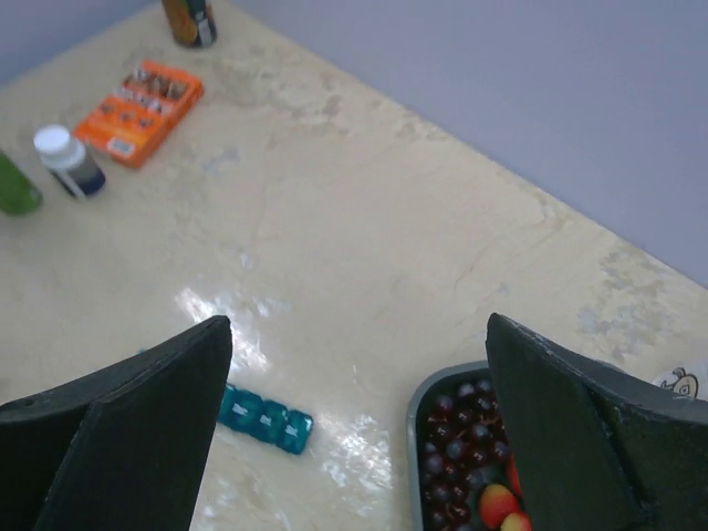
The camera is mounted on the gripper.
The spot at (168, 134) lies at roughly 62.5 centimeters from the camera.
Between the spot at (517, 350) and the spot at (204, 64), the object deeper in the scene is the spot at (204, 64).
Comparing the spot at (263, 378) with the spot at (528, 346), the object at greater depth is the spot at (263, 378).
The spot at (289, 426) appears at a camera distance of 43.6 centimeters.
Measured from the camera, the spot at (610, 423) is 7.7 centimeters away.
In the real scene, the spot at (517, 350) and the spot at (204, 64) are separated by 74.2 centimeters, point to point.
